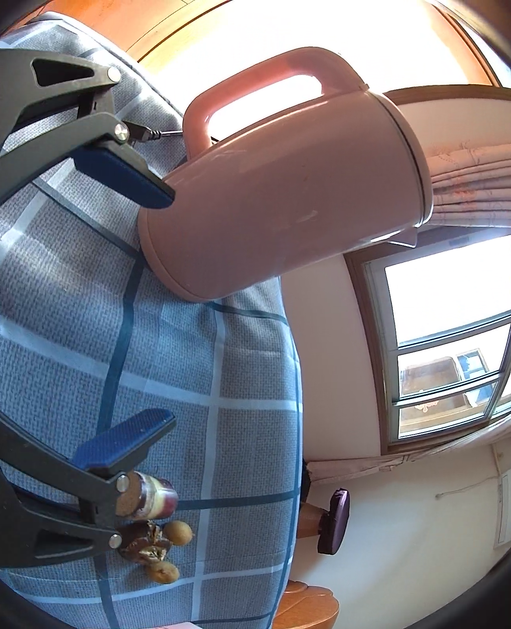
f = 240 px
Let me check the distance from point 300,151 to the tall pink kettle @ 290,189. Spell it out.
twenty-seven millimetres
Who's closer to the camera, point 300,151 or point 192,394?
point 300,151
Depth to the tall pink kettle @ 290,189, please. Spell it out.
one hundred forty-three millimetres
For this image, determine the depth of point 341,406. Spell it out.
one thousand three hundred forty-nine millimetres
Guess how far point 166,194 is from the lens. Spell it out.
ninety-eight millimetres
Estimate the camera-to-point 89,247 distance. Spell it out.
one hundred forty-eight millimetres
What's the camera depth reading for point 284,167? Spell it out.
one hundred thirty-seven millimetres
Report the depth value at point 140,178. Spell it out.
eighty millimetres
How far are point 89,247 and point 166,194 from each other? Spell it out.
ninety-two millimetres
